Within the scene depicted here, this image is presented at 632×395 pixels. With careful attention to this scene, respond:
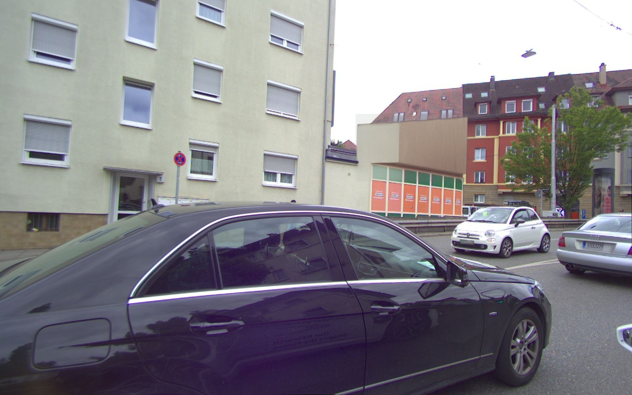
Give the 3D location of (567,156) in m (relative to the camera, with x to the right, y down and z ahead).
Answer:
(19.70, -3.27, 25.62)

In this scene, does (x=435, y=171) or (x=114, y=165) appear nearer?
(x=114, y=165)

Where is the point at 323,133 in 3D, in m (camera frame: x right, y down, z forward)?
(0.24, -2.96, 15.04)

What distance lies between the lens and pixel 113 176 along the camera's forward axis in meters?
10.9

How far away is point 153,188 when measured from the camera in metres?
11.3

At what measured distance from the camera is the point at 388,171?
17.4 m

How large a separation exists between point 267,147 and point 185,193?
3.74 m

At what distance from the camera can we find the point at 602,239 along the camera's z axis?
20.3ft

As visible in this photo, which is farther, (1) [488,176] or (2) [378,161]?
(1) [488,176]

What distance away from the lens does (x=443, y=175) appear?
1997 cm

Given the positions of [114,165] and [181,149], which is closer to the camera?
[114,165]

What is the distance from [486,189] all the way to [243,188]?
42993mm

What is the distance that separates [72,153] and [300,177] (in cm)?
813

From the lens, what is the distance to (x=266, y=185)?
1355 cm

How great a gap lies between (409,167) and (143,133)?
13.2 meters

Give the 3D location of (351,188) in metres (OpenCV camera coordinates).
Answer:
(1.65, -0.55, 16.12)

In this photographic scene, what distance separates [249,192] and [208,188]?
63.7 inches

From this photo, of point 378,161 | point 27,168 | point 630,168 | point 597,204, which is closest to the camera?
point 27,168

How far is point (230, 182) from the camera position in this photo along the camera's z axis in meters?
12.7

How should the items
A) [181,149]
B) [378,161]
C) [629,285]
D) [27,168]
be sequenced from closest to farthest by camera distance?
1. [629,285]
2. [27,168]
3. [181,149]
4. [378,161]

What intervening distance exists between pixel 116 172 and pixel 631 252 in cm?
1364

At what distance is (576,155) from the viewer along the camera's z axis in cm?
2416

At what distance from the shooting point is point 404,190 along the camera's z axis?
712 inches
